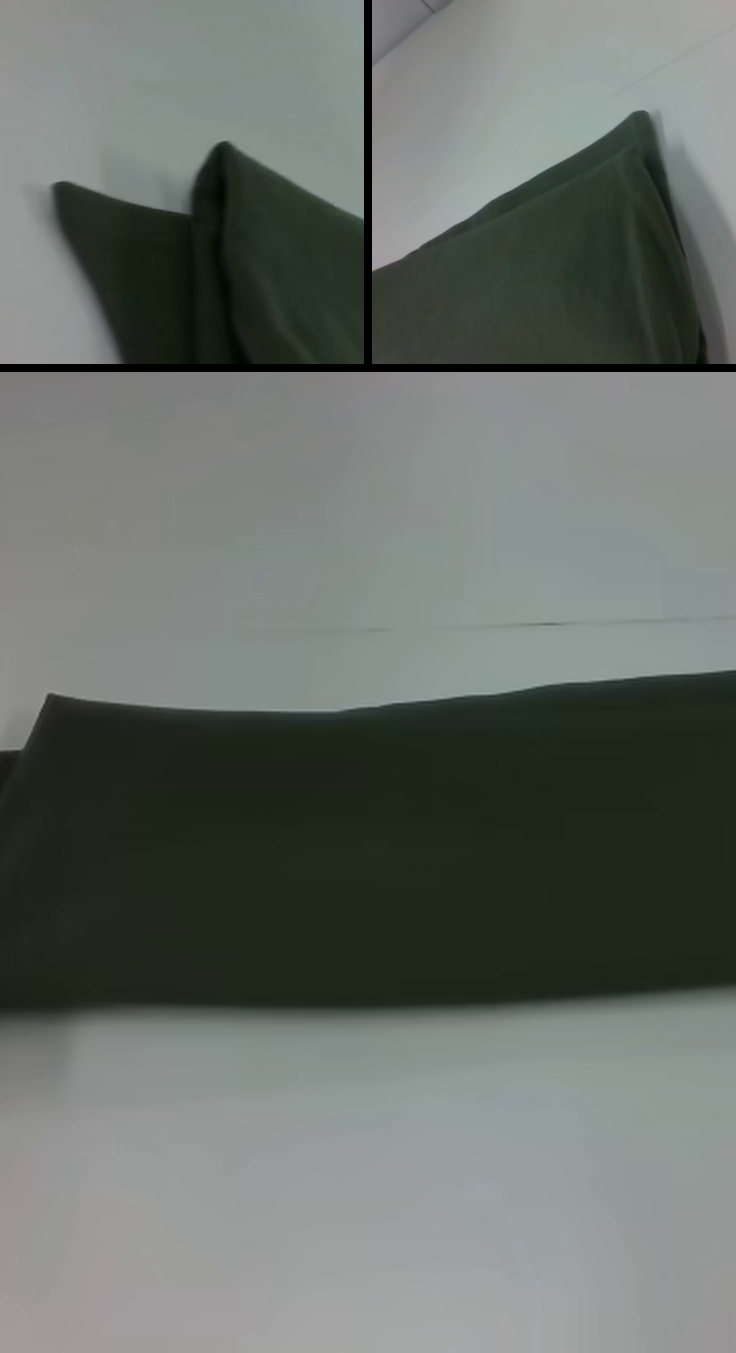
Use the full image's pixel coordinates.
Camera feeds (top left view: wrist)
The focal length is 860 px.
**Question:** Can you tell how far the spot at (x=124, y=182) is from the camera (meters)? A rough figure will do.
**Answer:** 0.36 m from the camera.

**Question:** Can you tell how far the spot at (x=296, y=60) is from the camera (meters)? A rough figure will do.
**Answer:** 0.59 m from the camera.

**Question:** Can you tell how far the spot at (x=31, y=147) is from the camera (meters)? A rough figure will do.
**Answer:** 0.34 m from the camera.

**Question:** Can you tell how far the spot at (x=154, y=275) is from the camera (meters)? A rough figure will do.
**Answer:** 0.31 m from the camera.

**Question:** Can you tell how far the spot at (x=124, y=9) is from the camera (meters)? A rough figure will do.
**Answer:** 0.49 m from the camera.

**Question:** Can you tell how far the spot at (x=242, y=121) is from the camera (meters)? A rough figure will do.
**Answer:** 0.46 m from the camera.

